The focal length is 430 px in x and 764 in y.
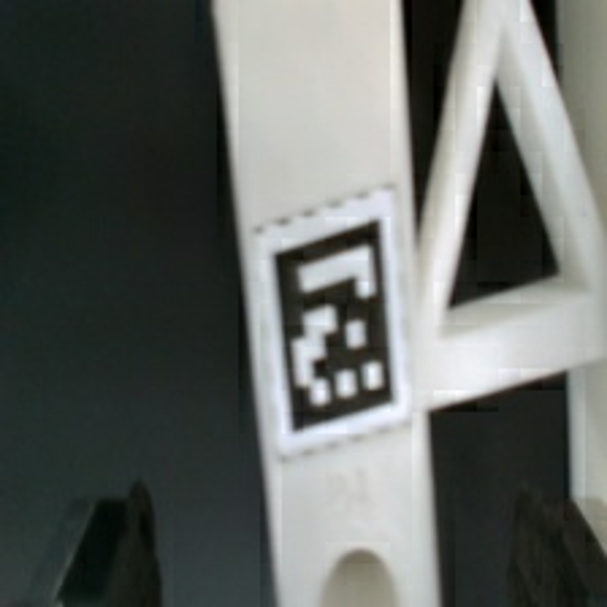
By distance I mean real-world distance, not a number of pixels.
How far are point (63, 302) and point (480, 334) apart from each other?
0.100m

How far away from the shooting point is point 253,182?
7.6cm

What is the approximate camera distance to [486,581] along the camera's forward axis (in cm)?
11.4

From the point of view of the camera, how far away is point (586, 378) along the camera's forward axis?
10.3cm

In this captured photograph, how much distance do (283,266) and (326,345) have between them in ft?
0.038

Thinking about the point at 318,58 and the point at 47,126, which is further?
the point at 47,126

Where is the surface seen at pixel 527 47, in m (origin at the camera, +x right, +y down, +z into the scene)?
(0.041, -0.027, 0.081)

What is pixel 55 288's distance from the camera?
0.110 m

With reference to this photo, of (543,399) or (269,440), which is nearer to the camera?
(269,440)

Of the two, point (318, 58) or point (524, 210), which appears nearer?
point (318, 58)

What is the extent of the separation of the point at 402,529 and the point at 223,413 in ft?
0.165

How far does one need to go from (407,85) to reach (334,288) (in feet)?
0.129

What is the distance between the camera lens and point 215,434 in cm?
11.3

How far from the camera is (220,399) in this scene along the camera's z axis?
111mm

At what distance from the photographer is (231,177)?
0.343ft

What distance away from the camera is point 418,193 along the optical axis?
102mm

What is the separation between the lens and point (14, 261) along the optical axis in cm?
10.9

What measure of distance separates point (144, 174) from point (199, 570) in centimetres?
6.1

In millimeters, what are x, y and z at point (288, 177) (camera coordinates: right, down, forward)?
(-3, -12, 76)

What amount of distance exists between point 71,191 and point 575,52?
0.120m

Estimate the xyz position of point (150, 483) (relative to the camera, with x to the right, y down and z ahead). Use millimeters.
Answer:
(-42, 28, 115)
